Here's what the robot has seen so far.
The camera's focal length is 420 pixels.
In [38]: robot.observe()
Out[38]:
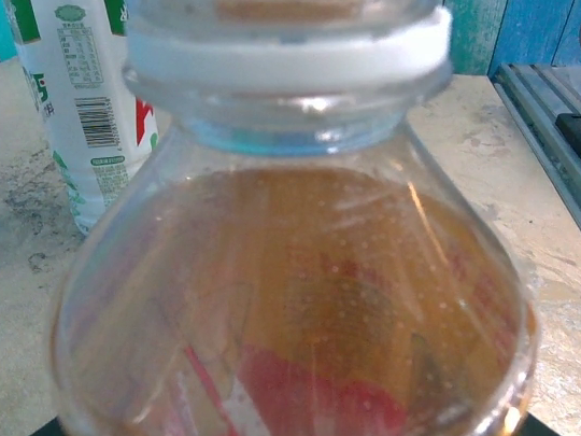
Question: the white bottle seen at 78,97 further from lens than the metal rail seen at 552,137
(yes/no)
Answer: No

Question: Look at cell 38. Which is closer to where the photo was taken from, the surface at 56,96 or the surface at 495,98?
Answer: surface at 56,96

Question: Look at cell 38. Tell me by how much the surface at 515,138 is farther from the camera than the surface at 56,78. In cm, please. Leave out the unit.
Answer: 19.6

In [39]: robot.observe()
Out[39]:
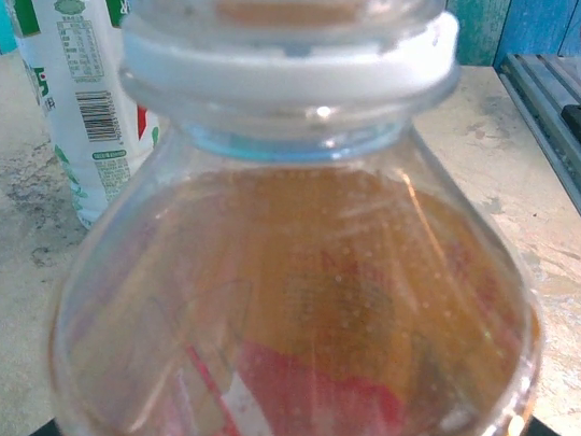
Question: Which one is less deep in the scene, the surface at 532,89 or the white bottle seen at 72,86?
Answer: white bottle seen at 72,86

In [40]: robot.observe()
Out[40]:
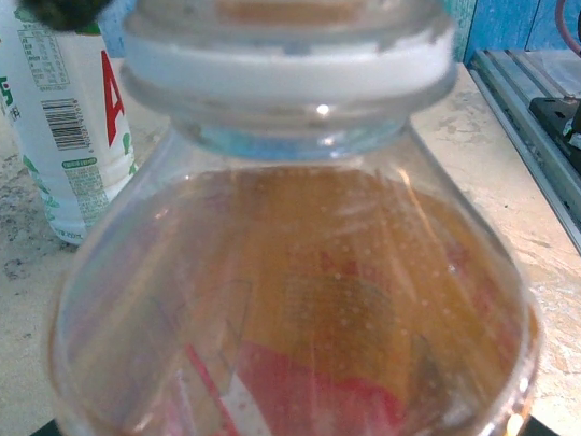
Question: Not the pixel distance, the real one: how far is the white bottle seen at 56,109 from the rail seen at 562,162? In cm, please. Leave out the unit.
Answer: 37.7

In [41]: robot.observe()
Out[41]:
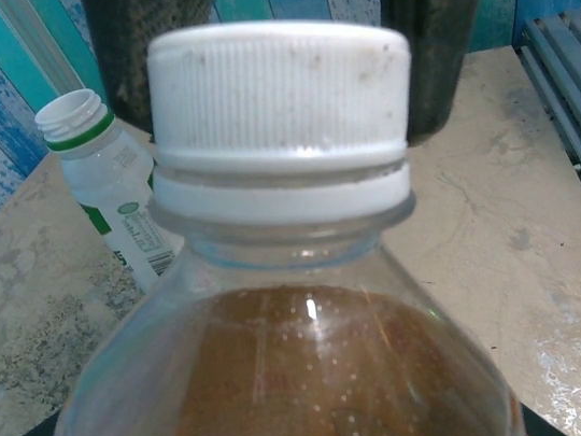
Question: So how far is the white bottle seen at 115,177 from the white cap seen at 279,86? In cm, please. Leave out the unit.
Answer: 21.3

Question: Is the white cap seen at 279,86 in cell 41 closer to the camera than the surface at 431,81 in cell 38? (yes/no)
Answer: Yes

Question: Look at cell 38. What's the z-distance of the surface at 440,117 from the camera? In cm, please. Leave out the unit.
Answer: 44.9

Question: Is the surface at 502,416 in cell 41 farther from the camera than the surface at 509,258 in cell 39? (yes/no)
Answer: No

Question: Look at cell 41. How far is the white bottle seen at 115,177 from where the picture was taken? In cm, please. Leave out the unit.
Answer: 24.0

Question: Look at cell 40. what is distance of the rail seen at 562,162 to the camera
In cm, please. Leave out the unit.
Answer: 35.4

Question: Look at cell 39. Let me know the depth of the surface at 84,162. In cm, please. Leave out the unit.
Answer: 24.2

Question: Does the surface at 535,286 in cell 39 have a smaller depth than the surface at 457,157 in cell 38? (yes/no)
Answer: Yes

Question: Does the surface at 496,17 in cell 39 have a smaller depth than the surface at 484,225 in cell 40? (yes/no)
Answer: No

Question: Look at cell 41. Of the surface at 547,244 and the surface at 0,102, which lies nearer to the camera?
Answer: surface at 547,244

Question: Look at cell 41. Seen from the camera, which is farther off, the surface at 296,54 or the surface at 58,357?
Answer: surface at 58,357

